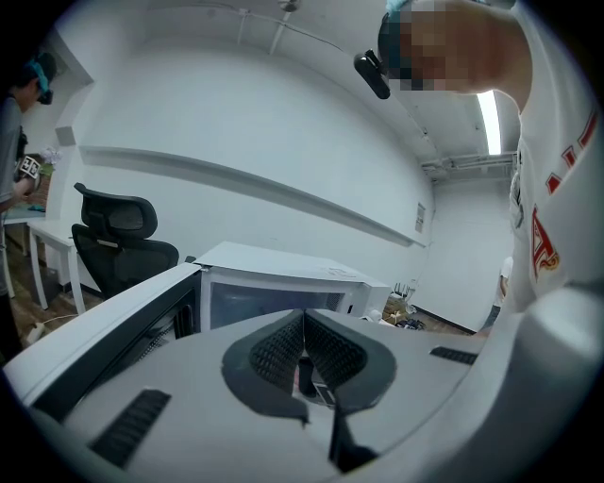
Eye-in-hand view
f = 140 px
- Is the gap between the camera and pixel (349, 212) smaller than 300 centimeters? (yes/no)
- yes
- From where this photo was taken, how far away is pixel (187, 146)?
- 81.5 centimeters
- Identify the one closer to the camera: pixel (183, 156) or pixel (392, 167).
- pixel (183, 156)
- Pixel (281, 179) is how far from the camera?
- 116.3 centimeters
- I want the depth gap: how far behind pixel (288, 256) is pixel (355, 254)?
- 136.6 centimeters
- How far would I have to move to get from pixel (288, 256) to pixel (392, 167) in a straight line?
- 219.7 centimeters
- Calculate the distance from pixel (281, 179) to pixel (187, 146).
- 83.2 centimeters
